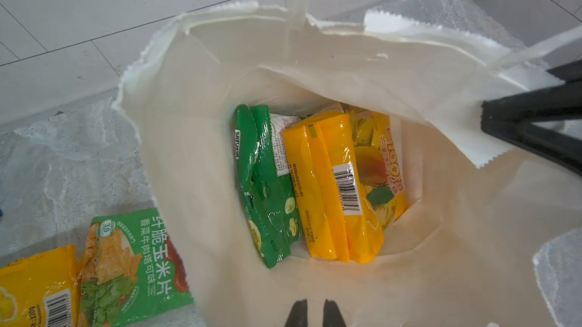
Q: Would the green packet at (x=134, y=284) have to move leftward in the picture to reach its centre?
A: no
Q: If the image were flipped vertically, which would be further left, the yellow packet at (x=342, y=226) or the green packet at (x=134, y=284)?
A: the green packet
